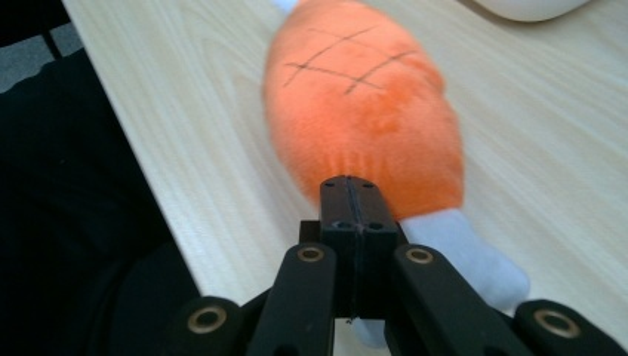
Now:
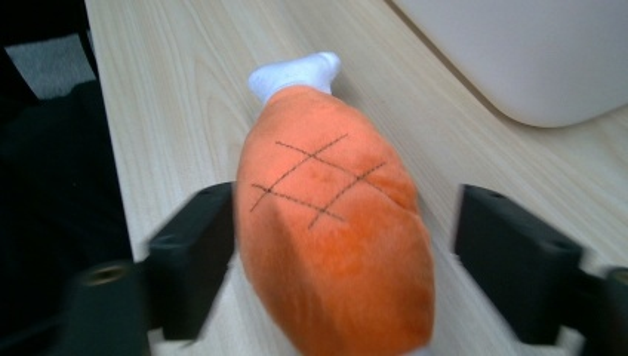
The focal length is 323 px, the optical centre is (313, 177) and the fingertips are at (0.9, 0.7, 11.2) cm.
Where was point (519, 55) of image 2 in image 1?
out of view
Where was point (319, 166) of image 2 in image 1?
[353, 46]
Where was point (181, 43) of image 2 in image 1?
out of view
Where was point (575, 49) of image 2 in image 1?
out of view
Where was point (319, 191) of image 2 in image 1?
[354, 65]
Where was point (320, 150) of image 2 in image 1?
[353, 35]
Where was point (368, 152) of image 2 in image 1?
[399, 39]
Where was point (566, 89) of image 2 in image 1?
out of view
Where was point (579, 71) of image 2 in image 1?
out of view
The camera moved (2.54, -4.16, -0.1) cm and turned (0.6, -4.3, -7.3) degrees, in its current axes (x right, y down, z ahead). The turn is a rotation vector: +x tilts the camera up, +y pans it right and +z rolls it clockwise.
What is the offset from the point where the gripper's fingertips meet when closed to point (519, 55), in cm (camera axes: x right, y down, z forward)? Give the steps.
Match in image 1: out of view, so can't triangulate
Depth ≈ 15.4 cm
Right of the camera = (x − centre x) × depth ÷ focal length = (519 − 313) × 15.4 ÷ 323 = 9.8 cm
Down from the camera = (y − centre y) × depth ÷ focal length = (55 − 177) × 15.4 ÷ 323 = -5.8 cm
From the fingertips = (right, down, depth) − fingertips = (9.8, -5.8, 15.4) − (0.9, 0.7, 11.2) = (8.9, -6.5, 4.2) cm
Would the fingertips close on that exact spot? no
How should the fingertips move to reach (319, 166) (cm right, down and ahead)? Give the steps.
Match in image 1: (353, 46)
Lens distortion: small
Corrected for the turn = (353, 46) rotated by (-0.6, 4.3, 7.3) degrees = (394, 56)
Disparity in y = 56 − 166 = -110 px
Pixels from centre = 56 − 177 = -121 px
Depth = (focal length × move down − pixels from centre × move ahead) ÷ disparity = (323 × (-4.16) − (-121) × (-0.1)) ÷ (-110) = (-1343.68 − 12.1) ÷ (-110) = -1355.78 ÷ (-110) = 12.3 cm
Right of the camera = (x − centre x) × depth ÷ focal length = (319 − 313) × 12.3 ÷ 323 = 0.2 cm
Down from the camera = (y − centre y) × depth ÷ focal length = (166 − 177) × 12.3 ÷ 323 = -0.4 cm
From the fingertips = (right, down, depth) − fingertips = (0.2, -0.4, 12.3) − (0.9, 0.7, 11.2) = (-0.7, -1.1, 1.1) cm
Would the fingertips close on that exact spot? maybe
